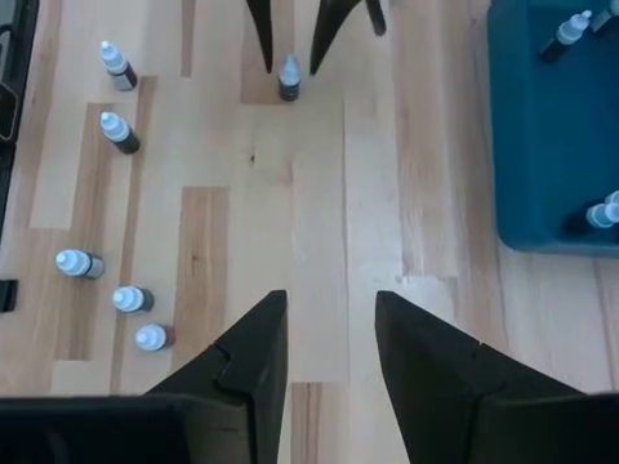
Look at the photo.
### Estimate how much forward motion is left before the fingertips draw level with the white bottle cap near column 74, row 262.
16.8 cm

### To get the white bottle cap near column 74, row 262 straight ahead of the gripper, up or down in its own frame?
down

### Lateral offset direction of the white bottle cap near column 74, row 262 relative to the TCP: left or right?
left

